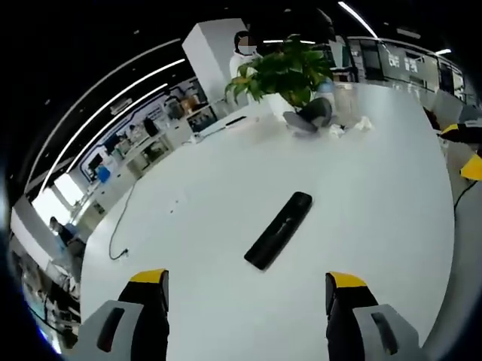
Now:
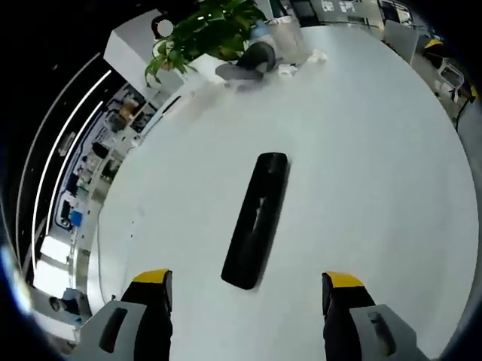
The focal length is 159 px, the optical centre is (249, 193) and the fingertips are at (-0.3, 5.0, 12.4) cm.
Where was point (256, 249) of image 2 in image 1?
[274, 246]
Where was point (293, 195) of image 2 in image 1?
[310, 223]
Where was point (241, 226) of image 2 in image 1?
[269, 229]
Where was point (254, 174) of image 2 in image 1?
[288, 202]
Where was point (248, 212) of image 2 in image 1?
[277, 223]
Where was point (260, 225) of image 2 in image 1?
[282, 233]
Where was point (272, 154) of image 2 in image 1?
[303, 194]
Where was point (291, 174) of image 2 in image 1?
[311, 209]
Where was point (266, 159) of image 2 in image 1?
[299, 196]
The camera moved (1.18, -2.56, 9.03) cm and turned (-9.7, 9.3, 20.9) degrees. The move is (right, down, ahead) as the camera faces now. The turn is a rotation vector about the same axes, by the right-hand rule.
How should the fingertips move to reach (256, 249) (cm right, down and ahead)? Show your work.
Match in image 1: (274, 246)
Lens distortion: small
Corrected for the turn = (274, 246) rotated by (9.7, -9.3, -20.9) degrees = (260, 210)
Disparity in y = 210 − 249 = -39 px
Pixels from centre = 210 − 193 = 17 px
Depth = (focal length × move down − pixels from centre × move ahead) ÷ disparity = (159 × (-2.56) − 17 × 9.03) ÷ (-39) = (-407.04 − 153.51) ÷ (-39) = -560.55 ÷ (-39) = 14.4 cm
Right of the camera ≈ 0.7 cm
Down from the camera ≈ 5.3 cm
Offset = (right, down, depth) − fingertips = (0.7, 5.3, 14.4) − (-0.3, 5.0, 12.4) = (1.0, 0.3, 2.0) cm
Would closing now pinch that exact spot? no
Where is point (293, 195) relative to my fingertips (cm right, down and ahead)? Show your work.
Match in image 1: (310, 223)
Lens distortion: small
Corrected for the turn = (310, 223) rotated by (9.7, -9.3, -20.9) degrees = (284, 178)
Disparity in y = 178 − 195 = -17 px
Pixels from centre = 178 − 193 = -15 px
Depth = (focal length × move down − pixels from centre × move ahead) ÷ disparity = (159 × (-2.56) − (-15) × 9.03) ÷ (-17) = (-407.04 − (-135.45)) ÷ (-17) = -271.59 ÷ (-17) = 16.0 cm
Right of the camera ≈ 4.6 cm
Down from the camera ≈ 0.3 cm
Offset = (right, down, depth) − fingertips = (4.6, 0.3, 16.0) − (-0.3, 5.0, 12.4) = (4.9, -4.7, 3.6) cm
Would closing now pinch that exact spot? no
